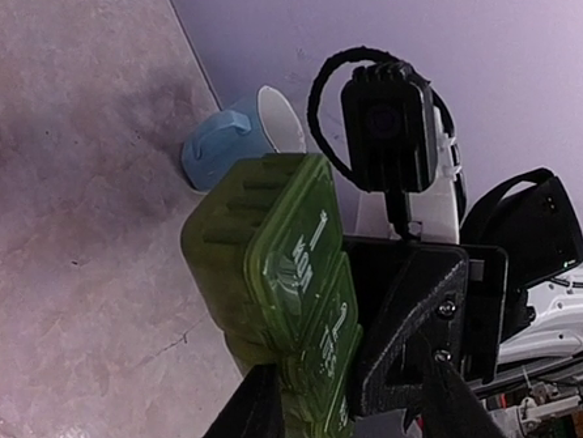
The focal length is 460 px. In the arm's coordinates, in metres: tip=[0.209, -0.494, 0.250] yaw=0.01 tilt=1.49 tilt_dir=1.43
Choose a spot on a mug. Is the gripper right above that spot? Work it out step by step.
Mug: at (259, 126)
Where the gripper would land: (317, 390)
Gap right in the picture: about 0.068 m (measured in the arm's xy plane; from this camera angle, the point appears left of the landing spot)
Gap up in the picture: about 0.293 m
Picture right, in the arm's axes = (cos(yaw), sin(yaw)) = (cos(0.01), sin(0.01)) = (1.000, 0.010)
Picture up, in the arm's axes = (-sin(yaw), cos(yaw)) = (-0.010, 1.000)
Move = gap right * picture right + gap up * picture up = 0.068 * (1.000, 0.010) + 0.293 * (-0.010, 1.000) = (0.065, 0.294) m
New position = tip + move = (0.209, -0.494) + (0.065, 0.294) = (0.274, -0.200) m
Distance to move = sqrt(0.065^2 + 0.294^2) = 0.301 m
Lined up (within 0.02 m)? 0.301 >= 0.02, so no
